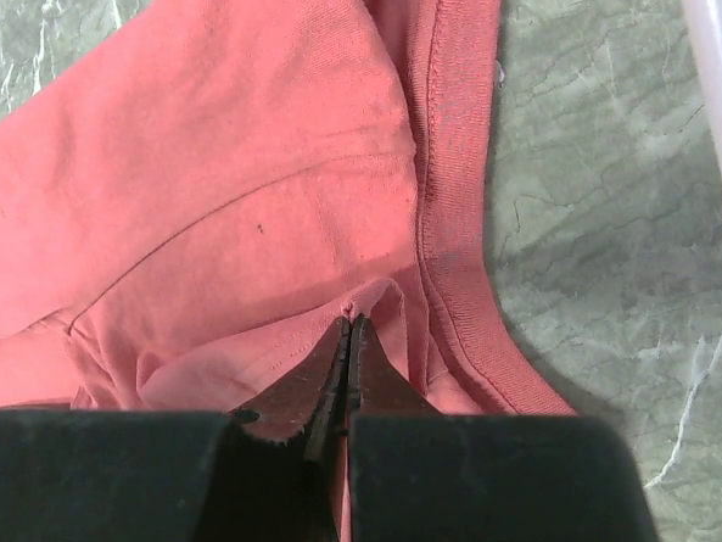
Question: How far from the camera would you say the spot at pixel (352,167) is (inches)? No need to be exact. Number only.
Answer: 6

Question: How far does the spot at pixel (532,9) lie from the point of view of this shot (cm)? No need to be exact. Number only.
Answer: 14

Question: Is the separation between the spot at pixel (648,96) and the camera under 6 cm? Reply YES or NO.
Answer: NO.

